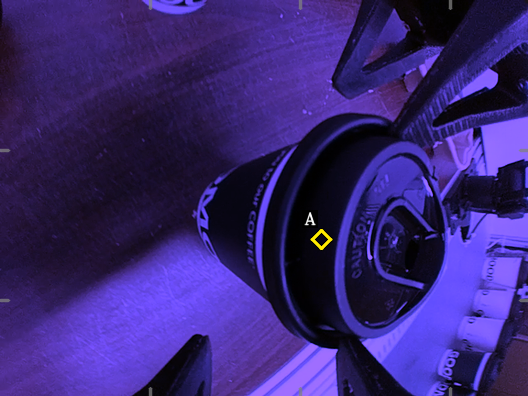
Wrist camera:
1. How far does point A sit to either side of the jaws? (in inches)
right: 0.5 inches
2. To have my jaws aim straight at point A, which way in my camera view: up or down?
up
